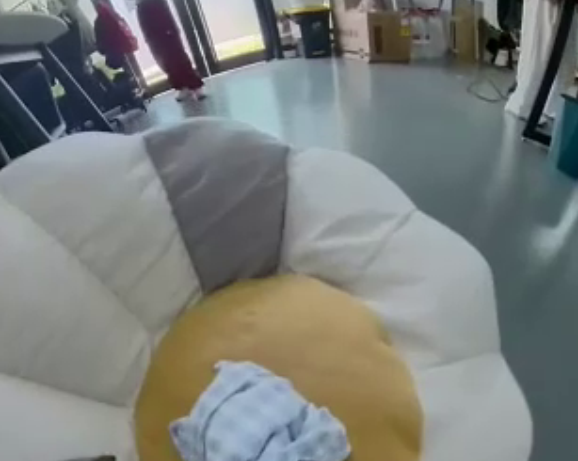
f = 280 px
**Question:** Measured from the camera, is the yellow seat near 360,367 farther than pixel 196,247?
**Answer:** No.

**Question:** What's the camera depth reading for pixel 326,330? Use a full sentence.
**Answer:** Looking through the camera, pixel 326,330 is about 12.5 inches away.

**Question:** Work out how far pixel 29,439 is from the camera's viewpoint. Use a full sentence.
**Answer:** From the lens, pixel 29,439 is about 5.7 inches away.

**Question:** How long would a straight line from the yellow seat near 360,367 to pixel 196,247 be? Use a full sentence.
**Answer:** The 3D distance between the yellow seat near 360,367 and pixel 196,247 comes to 11.8 inches.

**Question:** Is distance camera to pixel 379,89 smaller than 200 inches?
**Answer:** Yes.

